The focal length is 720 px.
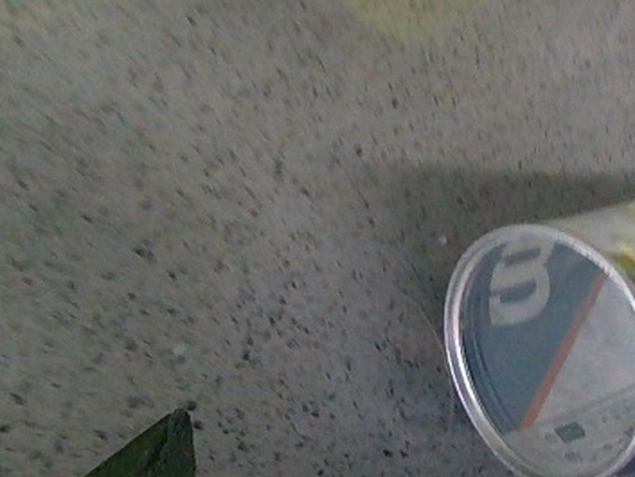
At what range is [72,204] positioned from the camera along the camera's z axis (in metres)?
0.182

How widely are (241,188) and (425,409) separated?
3.36 inches

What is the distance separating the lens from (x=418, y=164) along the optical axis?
0.241 m

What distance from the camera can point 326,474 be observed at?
0.193 m

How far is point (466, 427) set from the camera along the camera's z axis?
22.1 centimetres

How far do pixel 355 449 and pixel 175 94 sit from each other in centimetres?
11.0

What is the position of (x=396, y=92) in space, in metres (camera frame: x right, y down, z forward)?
(0.027, -0.049, 0.246)

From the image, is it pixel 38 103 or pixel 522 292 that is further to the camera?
pixel 522 292

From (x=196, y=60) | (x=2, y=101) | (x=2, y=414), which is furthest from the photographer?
(x=196, y=60)

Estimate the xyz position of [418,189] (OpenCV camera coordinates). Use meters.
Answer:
(0.034, -0.016, 0.238)

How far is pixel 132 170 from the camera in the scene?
0.631 ft

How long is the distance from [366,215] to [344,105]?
37 millimetres

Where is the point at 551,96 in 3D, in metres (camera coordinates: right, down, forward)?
(0.096, -0.058, 0.289)

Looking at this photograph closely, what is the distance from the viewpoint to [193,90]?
0.208 meters

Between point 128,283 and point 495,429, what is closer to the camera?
point 128,283

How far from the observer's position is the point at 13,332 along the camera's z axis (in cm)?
16.8

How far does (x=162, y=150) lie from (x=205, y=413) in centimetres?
7.0

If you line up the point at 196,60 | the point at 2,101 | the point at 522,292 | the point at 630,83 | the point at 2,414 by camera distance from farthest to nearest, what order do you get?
the point at 630,83 → the point at 522,292 → the point at 196,60 → the point at 2,101 → the point at 2,414

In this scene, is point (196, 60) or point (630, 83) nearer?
point (196, 60)

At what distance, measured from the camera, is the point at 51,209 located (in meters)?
0.179

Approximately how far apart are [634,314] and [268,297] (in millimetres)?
97

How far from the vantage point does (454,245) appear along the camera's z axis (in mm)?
240

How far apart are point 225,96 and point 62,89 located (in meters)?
0.043
